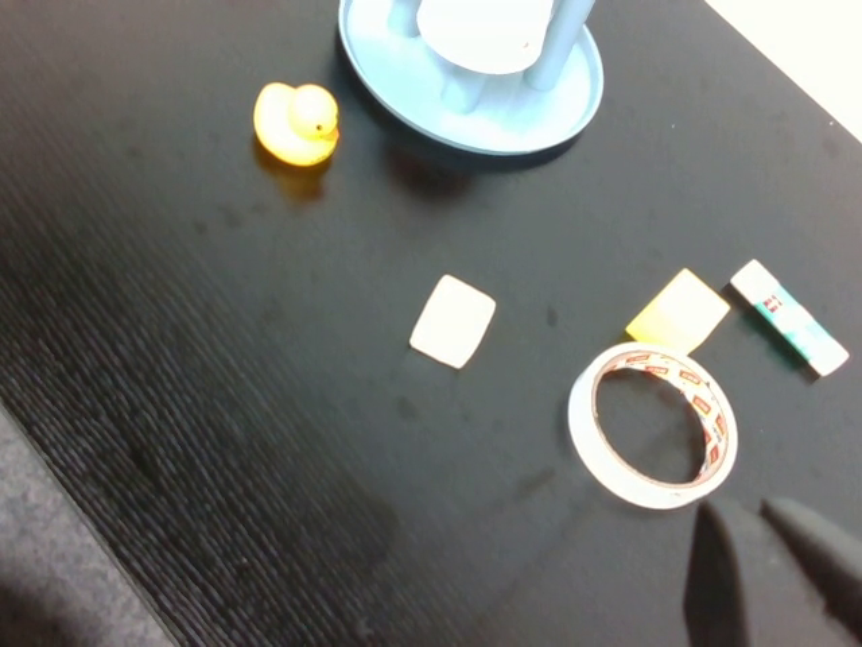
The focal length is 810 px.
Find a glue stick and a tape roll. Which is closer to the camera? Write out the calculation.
Glue stick: pixel (752, 282), depth ≈ 55.2 cm
Tape roll: pixel (671, 367), depth ≈ 49.8 cm
Depths: 49.8 < 55.2
Closer: tape roll
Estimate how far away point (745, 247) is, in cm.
58.2
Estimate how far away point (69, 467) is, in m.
0.388
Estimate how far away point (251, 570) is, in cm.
38.8
